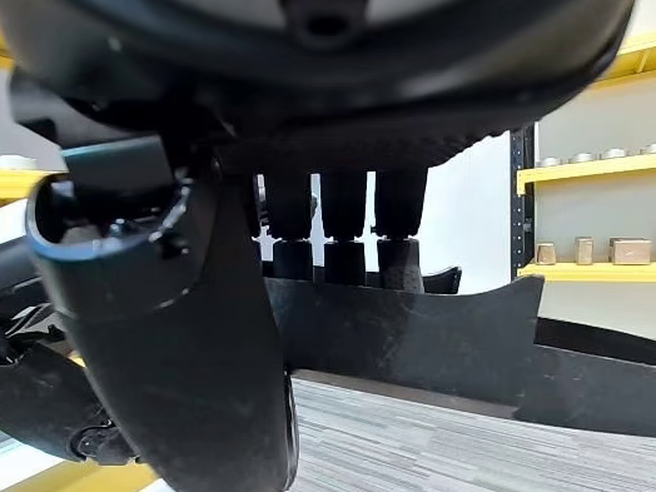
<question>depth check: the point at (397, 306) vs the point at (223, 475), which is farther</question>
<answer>Seen from the camera, of the point at (397, 306) and the point at (223, 475) the further one is the point at (397, 306).</answer>
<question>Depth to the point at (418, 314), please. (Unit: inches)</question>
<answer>Looking through the camera, the point at (418, 314) is about 3.9 inches away.</answer>
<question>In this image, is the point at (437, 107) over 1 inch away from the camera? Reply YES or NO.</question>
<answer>YES.</answer>
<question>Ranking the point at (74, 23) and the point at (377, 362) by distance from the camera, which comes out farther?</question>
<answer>Of the point at (74, 23) and the point at (377, 362), the more remote from the camera is the point at (377, 362).</answer>
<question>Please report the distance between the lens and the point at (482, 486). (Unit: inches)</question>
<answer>In camera coordinates, the point at (482, 486) has a depth of 46.5 inches.</answer>
